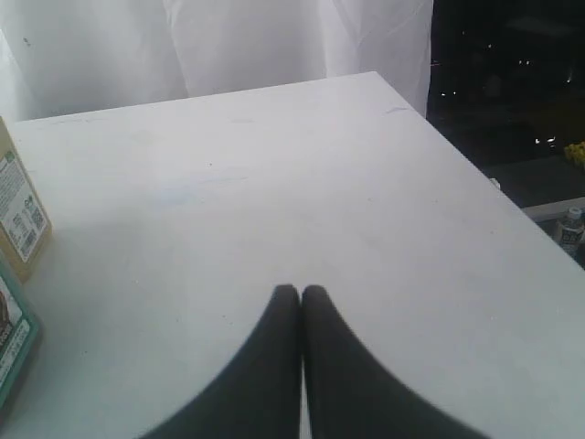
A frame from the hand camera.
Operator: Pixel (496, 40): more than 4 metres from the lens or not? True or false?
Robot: false
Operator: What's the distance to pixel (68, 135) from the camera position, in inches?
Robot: Around 23.1 inches.
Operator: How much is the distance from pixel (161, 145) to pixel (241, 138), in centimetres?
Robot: 10.0 centimetres or so.
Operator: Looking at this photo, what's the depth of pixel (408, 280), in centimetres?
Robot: 36.4 centimetres, roughly.
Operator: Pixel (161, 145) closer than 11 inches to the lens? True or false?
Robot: false
